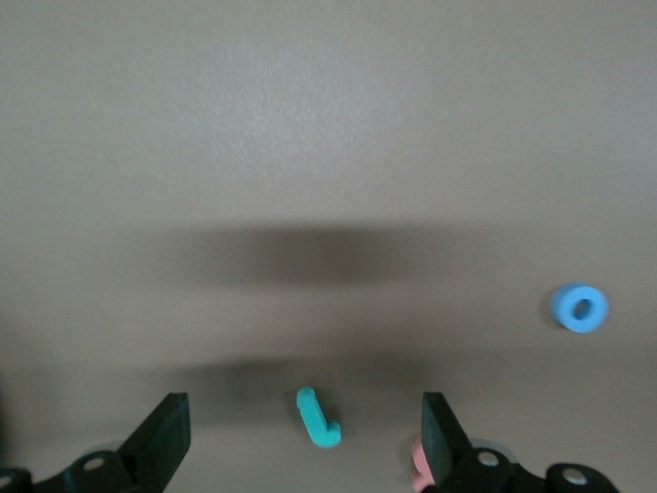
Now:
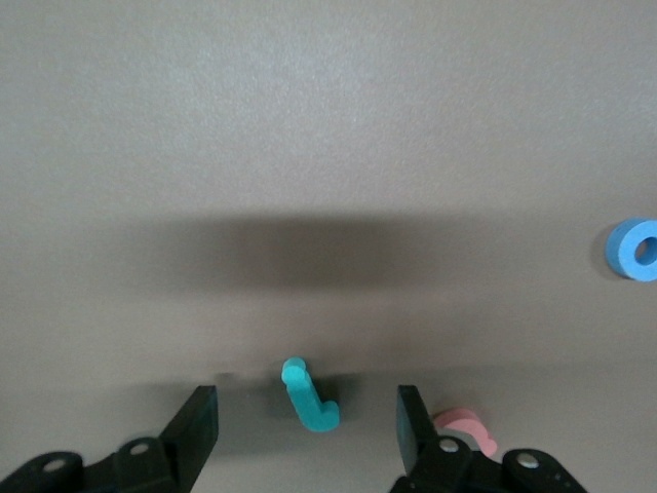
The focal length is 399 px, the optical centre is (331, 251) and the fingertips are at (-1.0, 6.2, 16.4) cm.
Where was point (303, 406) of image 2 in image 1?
[313, 426]
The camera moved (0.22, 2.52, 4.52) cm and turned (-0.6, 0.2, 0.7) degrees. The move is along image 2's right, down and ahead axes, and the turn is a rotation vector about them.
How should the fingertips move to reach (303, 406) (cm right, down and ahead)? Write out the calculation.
Match in image 1: (313, 426)
Lens distortion: small
Corrected for the turn = (313, 426) rotated by (0.6, -0.2, -0.7) degrees = (314, 421)
Shift in y = 421 − 406 = 15 px
Pixels from centre = 421 − 251 = 170 px
Depth = (focal length × move down − pixels from centre × move ahead) / shift = (399 × 2.52 − 170 × 4.52) / 15 = (1005.48 − 768.4) / 15 = 237.08 / 15 = 15.8 cm
Right of the camera = (x − centre x) × depth / focal length = (303 − 331) × 15.8 / 399 = -1.1 cm
Down from the camera = (y − centre y) × depth / focal length = (406 − 251) × 15.8 / 399 = 6.1 cm
From the fingertips = (right, down, depth) − fingertips = (-1.1, 6.1, 15.8) − (-1.0, 6.2, 16.4) = (-0.1, -0.1, -0.6) cm
Between the fingers? yes
